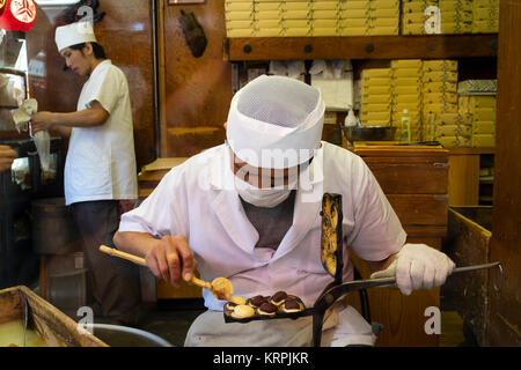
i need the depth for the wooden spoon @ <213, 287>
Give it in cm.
approx. 157 cm
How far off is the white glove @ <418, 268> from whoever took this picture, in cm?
approx. 158 cm
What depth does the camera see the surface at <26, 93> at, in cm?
approx. 193 cm
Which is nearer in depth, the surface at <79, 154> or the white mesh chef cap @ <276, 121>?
the white mesh chef cap @ <276, 121>
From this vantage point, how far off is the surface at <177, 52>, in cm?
approx. 191 cm
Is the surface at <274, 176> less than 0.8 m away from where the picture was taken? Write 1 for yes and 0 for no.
0
